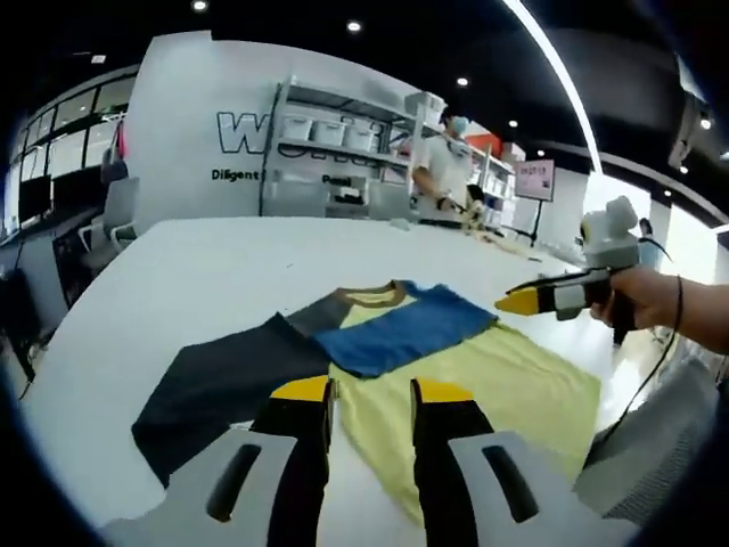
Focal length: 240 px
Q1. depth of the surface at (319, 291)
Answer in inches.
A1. 16.6 inches

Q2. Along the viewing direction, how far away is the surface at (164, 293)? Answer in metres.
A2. 0.300 metres

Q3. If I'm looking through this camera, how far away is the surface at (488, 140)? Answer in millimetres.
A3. 3909 millimetres

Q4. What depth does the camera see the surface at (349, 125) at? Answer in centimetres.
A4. 206.1 centimetres

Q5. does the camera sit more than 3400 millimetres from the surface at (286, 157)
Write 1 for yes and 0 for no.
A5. 0

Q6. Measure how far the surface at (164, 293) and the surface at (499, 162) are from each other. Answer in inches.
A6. 176.9 inches

